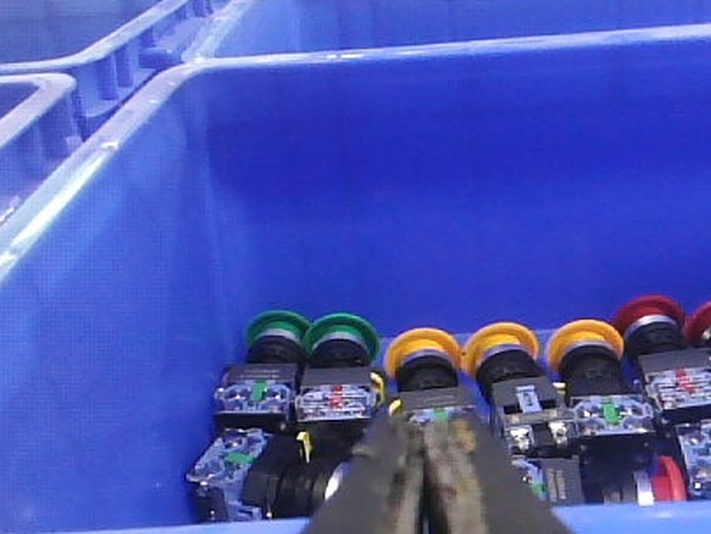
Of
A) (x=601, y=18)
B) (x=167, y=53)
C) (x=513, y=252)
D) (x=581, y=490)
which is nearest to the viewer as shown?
(x=581, y=490)

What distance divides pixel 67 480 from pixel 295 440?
11.9 cm

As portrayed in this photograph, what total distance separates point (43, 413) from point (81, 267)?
0.052 meters

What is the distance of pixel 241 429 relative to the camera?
1.264ft

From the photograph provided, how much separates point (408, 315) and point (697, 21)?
0.405 meters

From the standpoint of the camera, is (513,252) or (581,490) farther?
(513,252)

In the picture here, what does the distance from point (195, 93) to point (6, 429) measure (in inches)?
8.64

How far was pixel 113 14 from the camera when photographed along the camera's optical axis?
717mm

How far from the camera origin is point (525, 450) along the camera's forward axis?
34.7 cm

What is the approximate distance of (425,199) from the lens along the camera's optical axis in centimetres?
42.9

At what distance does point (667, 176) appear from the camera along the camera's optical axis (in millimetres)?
418

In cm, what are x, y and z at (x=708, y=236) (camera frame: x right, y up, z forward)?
(18.0, 1.6, 43.2)

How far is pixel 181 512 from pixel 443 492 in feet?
0.889

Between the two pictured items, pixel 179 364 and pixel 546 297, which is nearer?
pixel 179 364

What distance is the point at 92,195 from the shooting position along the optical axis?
0.294m

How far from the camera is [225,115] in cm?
41.7

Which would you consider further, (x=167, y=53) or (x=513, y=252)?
(x=167, y=53)

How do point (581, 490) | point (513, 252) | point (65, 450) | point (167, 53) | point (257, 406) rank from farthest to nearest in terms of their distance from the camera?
point (167, 53) → point (513, 252) → point (257, 406) → point (581, 490) → point (65, 450)

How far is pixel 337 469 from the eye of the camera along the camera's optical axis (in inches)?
13.30

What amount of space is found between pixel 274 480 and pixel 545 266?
0.608ft

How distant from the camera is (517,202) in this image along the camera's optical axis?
16.85 inches

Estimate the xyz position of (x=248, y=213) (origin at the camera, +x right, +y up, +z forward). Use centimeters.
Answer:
(-5.3, 2.7, 43.5)

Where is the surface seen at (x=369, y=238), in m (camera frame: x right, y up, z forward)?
(0.007, 0.015, 0.440)
